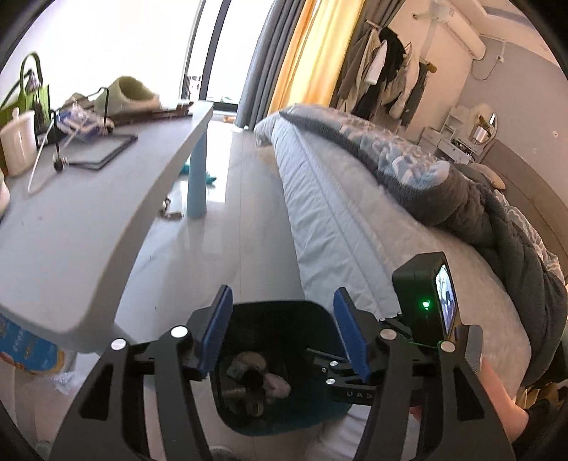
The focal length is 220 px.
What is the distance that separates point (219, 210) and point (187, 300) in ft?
1.46

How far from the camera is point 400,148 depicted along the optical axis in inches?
18.11

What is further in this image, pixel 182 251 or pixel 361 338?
pixel 182 251

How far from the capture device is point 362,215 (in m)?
0.38

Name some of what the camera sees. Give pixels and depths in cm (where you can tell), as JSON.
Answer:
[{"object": "lit screen", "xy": [446, 295], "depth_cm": 11.0}, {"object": "grey table", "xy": [89, 220]}]

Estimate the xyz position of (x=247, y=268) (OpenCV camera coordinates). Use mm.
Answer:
(-120, 113, 738)

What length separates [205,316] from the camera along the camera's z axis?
3.44 inches

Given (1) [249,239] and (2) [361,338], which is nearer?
(2) [361,338]

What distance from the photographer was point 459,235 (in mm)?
423

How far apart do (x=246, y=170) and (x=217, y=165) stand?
0.17 m

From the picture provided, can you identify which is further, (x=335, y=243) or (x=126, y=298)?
(x=126, y=298)

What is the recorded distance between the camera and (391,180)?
1.397ft

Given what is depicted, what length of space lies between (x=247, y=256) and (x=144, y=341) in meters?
0.46

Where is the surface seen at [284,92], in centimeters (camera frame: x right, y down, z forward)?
(1.4, -116.4, 149.2)

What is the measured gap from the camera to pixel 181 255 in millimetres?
700

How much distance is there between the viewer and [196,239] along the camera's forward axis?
0.77 meters

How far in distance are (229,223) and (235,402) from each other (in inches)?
25.97

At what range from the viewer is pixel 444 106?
5.572 feet
